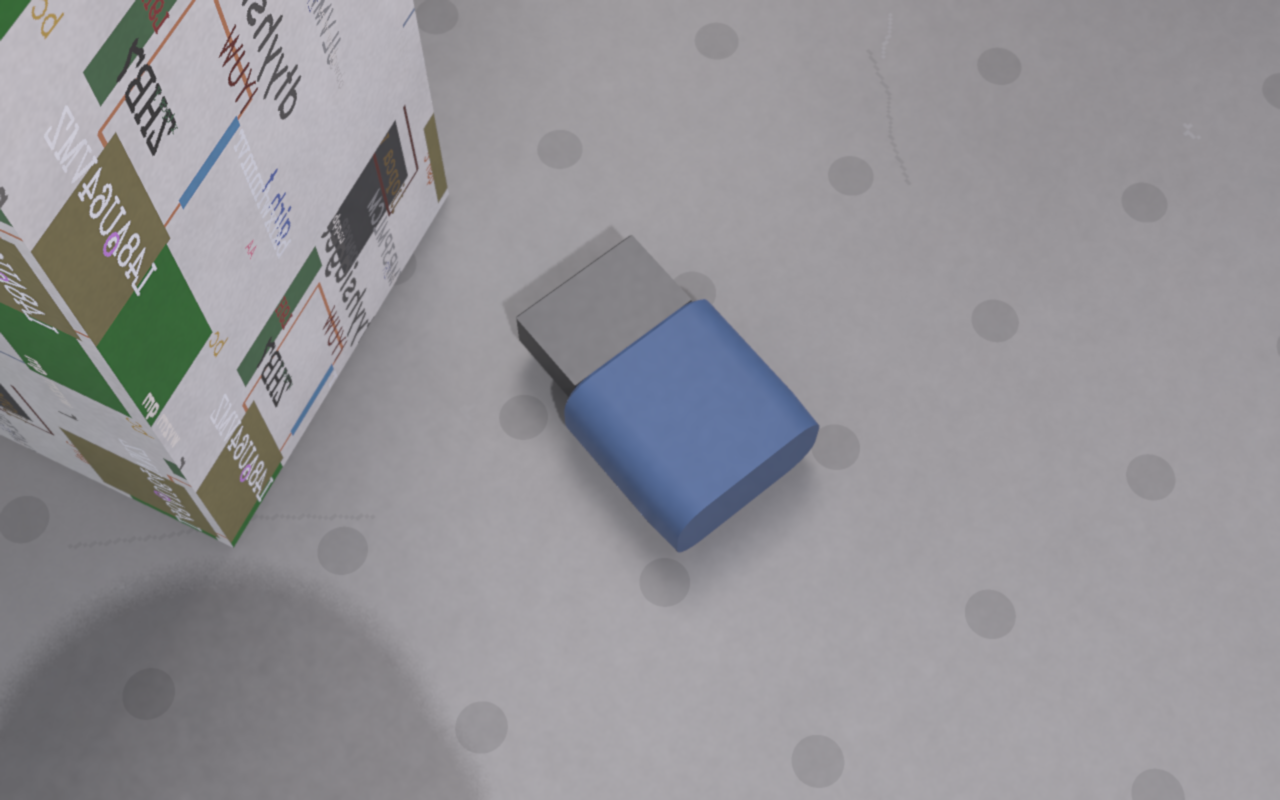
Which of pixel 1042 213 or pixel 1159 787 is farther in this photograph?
pixel 1042 213

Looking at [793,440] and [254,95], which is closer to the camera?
[254,95]

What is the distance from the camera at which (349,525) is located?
0.240 m

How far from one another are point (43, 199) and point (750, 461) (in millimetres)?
106

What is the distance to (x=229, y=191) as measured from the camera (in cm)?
18.9

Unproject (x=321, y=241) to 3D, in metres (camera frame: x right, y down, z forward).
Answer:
(-0.042, -0.021, 0.220)

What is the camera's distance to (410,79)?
8.88 inches

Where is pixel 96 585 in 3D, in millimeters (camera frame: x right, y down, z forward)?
(-77, 26, 236)

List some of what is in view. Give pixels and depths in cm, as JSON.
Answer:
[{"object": "plug", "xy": [665, 393], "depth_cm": 23.2}]

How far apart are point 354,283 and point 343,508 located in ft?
0.106

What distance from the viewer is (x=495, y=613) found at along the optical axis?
23.5 centimetres

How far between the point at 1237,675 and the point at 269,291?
0.466 feet

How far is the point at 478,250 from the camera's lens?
0.845 feet

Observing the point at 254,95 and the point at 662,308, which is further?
the point at 662,308

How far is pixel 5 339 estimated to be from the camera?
0.190 meters

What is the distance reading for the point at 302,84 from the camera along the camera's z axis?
0.195 metres

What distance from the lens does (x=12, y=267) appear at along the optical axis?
0.534 feet

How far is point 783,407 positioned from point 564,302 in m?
0.035
